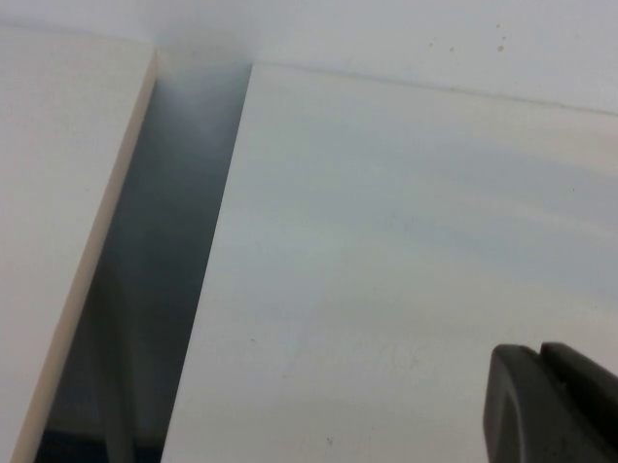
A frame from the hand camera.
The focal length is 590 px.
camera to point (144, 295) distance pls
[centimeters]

79.1 centimeters

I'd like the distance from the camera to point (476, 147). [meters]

0.509 meters

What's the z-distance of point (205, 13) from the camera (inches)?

21.5 inches

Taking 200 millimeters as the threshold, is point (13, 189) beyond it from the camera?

Yes

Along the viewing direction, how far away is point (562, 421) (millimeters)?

82 millimeters

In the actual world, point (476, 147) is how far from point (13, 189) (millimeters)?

365 millimeters

